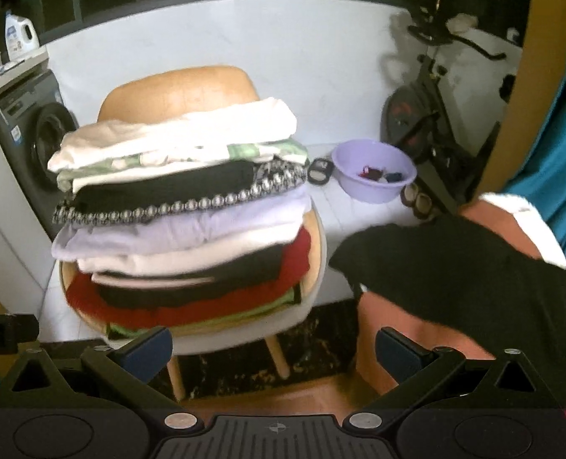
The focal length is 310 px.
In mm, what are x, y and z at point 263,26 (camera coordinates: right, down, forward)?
(-93, -1069, 1407)

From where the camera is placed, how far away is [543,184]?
0.608 meters

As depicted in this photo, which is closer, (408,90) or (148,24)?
(148,24)

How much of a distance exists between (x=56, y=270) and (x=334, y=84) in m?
1.777

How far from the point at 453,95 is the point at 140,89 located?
4.813ft

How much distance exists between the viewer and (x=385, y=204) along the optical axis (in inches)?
63.79

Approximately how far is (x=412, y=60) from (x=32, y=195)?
7.026 feet

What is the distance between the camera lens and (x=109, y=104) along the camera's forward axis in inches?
25.37

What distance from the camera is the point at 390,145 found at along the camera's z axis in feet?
5.572

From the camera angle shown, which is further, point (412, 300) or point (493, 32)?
point (493, 32)

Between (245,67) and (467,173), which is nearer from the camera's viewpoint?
(467,173)

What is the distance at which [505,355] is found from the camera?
0.072 metres

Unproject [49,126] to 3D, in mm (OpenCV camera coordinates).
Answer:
(-1133, -533, 1180)

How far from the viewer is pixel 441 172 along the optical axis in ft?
4.641

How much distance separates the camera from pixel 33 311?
3.089ft

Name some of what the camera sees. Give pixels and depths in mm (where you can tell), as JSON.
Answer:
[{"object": "chair", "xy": [178, 88], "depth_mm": 665}, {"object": "washing machine", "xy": [32, 142], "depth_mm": 1020}, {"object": "lilac basin", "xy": [372, 171], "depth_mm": 1750}, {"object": "black garment", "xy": [477, 280]}]

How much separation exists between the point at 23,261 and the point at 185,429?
1.354 metres

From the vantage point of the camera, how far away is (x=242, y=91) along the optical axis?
0.703 meters
